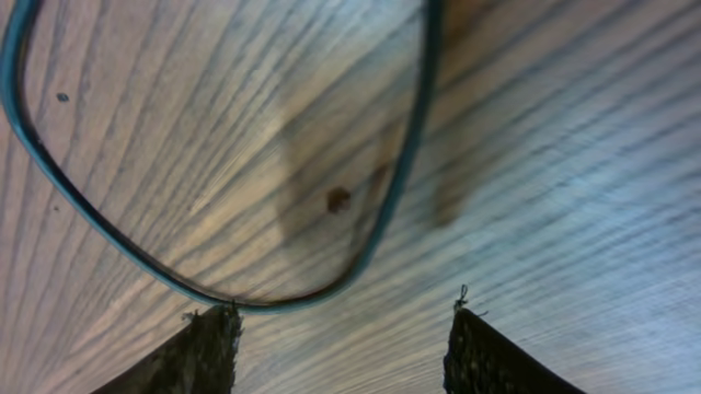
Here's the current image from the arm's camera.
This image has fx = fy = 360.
Which object lies further away from the lens, the surface at <34, 294> or the surface at <214, 125>? Reply in plain English. Answer: Between the surface at <34, 294> and the surface at <214, 125>, the more distant from the lens is the surface at <34, 294>.
Roughly how much farther back than the surface at <136, 269> is the surface at <102, 326> in cm? Reply in plain English. Answer: Relative to the camera, the surface at <102, 326> is deeper than the surface at <136, 269> by 3.7 centimeters.
Please give distance of the surface at <34, 294> from the surface at <437, 50>. In cm, please. Reply in plain English. Answer: The vector from the surface at <34, 294> to the surface at <437, 50> has a length of 23.8 centimeters.
